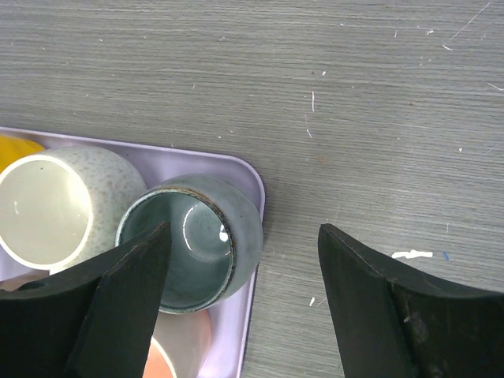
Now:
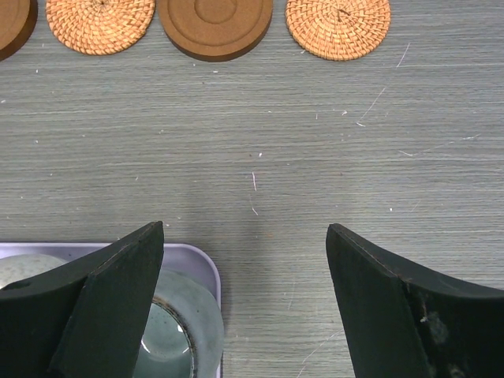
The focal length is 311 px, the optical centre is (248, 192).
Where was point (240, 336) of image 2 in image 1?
[276, 252]
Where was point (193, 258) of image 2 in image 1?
[242, 171]
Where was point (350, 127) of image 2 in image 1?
[433, 50]
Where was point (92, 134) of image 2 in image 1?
[153, 36]
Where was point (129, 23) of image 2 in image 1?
out of view
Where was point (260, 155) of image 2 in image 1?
[324, 73]
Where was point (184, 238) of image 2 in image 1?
[234, 152]
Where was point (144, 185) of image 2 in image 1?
[200, 95]
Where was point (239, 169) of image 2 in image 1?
[299, 87]
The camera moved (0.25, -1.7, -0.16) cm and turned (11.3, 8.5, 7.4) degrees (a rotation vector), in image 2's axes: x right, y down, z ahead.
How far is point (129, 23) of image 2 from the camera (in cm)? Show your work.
In image 1: out of view, so can't triangulate
Depth by eye ≈ 29.5 cm
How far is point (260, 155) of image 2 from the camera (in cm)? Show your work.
In image 1: (324, 73)
Lens distortion: small
Without the rotation = (324, 73) rotated by (-11.3, -8.5, -7.4) degrees = (263, 136)
Disparity in y = 136 - 155 = -19 px
Pixels from centre = 136 - 192 = -56 px
Depth = (focal length × move down - pixels from centre × move ahead) / disparity = (311 × (-1.7) - (-56) × (-0.16)) / (-19) = (-528.7 - 8.96) / (-19) = -537.66 / (-19) = 28.3 cm
